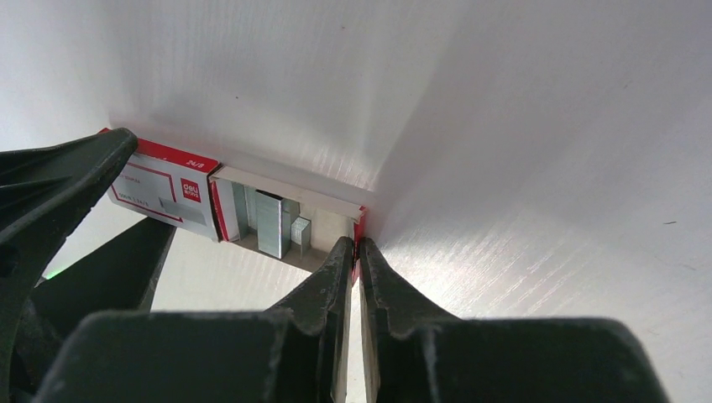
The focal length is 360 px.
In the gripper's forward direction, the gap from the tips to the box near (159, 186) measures 27 mm.
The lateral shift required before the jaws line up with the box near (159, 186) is 89 mm left.
